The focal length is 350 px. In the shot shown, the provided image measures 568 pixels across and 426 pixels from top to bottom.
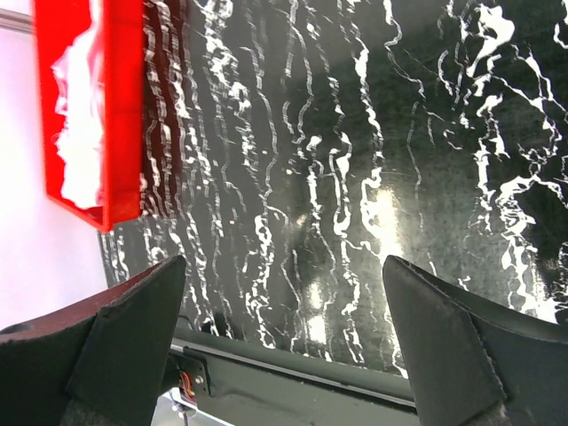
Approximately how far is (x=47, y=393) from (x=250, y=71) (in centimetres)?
46.6

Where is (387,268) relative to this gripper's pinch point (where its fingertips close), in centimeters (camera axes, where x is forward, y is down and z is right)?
(-0.5, 0.2, 4.3)

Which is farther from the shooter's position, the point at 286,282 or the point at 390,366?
the point at 286,282

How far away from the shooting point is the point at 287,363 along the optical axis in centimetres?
51.3

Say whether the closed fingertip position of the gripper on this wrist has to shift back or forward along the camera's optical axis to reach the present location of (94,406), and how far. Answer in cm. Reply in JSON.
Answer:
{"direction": "back", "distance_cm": 7.0}

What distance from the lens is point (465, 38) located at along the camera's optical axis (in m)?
0.312

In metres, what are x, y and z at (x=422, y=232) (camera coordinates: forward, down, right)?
(0.363, 0.017, 0.141)

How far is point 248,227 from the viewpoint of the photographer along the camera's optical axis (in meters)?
0.517

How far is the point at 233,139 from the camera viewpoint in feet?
1.664

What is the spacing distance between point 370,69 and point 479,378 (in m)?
0.355

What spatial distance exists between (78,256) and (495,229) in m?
0.875

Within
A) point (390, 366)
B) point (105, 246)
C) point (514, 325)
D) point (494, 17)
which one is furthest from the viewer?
point (105, 246)

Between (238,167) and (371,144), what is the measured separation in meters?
0.209

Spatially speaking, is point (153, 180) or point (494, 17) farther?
point (153, 180)

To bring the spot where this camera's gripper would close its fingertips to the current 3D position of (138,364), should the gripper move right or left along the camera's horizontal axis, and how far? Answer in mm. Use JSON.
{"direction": "left", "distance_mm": 42}

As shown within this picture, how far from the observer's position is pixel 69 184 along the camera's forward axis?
2.202 feet

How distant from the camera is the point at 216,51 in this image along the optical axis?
1.652 feet

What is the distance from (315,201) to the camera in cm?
43.8

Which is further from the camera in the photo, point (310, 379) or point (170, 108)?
point (170, 108)

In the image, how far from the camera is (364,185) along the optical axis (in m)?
0.395

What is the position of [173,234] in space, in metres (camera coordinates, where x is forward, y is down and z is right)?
(0.638, 0.033, -0.210)

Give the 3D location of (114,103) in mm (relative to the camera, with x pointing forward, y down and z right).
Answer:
(586, -193, -295)

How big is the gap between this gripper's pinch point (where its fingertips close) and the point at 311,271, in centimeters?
31.6

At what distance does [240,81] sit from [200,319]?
413mm

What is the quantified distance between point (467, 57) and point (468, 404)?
324mm

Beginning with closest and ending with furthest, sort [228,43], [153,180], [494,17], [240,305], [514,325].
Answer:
1. [514,325]
2. [494,17]
3. [228,43]
4. [240,305]
5. [153,180]

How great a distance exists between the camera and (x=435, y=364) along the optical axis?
98 millimetres
